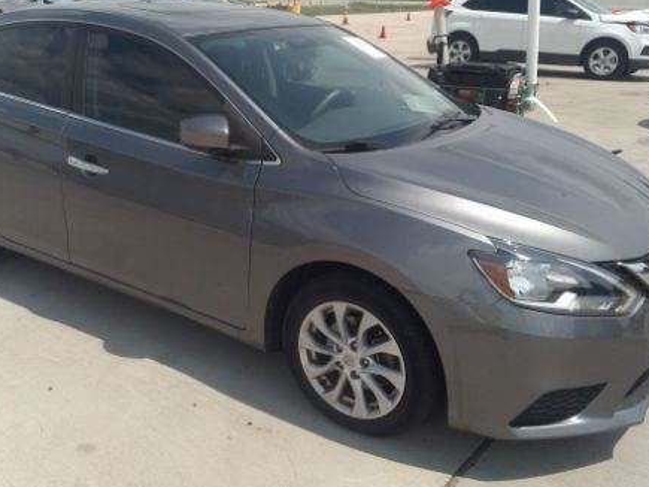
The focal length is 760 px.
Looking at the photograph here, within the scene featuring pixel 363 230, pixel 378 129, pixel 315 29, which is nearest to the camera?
pixel 363 230

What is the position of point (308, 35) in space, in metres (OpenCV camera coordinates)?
(-0.09, -1.12, 4.07)

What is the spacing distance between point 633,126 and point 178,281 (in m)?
8.16

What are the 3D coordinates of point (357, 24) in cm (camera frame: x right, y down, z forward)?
(133, -892, 3096)

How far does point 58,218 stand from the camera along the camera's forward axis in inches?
156

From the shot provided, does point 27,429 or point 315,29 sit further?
point 315,29

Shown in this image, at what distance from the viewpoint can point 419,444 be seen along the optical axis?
10.4 ft

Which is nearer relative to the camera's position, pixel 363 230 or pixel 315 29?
pixel 363 230

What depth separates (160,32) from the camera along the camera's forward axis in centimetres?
361

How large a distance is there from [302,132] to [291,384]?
3.91 feet

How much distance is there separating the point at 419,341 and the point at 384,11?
139ft

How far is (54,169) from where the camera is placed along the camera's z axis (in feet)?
12.7

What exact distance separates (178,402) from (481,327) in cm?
147

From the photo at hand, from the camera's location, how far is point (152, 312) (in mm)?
4284

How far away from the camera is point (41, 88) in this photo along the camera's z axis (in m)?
4.02

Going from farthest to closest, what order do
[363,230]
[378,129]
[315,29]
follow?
[315,29] > [378,129] > [363,230]

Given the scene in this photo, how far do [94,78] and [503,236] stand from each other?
224cm

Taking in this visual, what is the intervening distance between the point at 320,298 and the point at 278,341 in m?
0.42

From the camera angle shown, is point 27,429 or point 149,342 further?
point 149,342

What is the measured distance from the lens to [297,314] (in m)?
3.21

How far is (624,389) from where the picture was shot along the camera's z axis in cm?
287

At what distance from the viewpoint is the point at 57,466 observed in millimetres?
2979

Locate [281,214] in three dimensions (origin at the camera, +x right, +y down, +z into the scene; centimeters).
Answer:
(-18, -12, 311)
